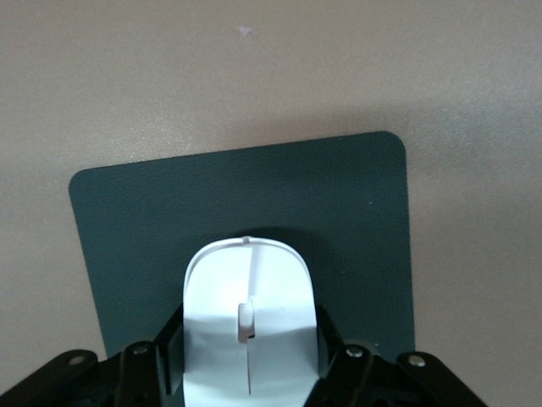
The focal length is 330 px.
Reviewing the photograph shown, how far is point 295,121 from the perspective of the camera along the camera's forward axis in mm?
154

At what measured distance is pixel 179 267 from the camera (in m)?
0.167

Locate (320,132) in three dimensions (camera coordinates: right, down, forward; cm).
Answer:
(2.2, -3.5, 15.5)

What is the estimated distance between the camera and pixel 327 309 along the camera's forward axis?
16.8 cm

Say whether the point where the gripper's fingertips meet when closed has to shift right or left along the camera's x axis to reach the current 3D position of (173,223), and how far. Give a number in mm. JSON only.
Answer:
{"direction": "left", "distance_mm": 40}

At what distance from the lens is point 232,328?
135 millimetres

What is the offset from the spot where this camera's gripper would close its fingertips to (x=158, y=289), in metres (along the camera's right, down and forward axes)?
(-0.049, -0.020, 0.005)

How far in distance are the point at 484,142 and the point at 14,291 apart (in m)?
0.250

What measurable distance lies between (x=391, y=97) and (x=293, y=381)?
133 millimetres

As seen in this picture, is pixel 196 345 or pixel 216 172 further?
pixel 216 172

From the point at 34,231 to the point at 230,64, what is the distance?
13.1 centimetres

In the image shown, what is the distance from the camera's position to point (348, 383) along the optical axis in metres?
0.091

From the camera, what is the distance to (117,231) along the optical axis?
0.165 m

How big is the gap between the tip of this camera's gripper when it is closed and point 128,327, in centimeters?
6.8

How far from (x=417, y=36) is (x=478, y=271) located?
11.7 centimetres

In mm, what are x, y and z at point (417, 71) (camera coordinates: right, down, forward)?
(66, -62, 149)

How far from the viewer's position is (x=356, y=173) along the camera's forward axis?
15.7 cm

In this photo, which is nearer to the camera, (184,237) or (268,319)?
(268,319)

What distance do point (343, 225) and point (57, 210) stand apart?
14.4 centimetres

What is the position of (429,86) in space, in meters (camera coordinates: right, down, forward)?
(0.072, -0.055, 0.150)

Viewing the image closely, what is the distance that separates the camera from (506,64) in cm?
14.7

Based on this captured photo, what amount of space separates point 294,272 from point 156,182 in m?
0.080

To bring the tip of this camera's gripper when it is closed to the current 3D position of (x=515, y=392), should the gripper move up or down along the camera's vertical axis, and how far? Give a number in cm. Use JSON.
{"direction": "down", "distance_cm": 3.7}

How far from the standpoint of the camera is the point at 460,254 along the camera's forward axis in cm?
16.3
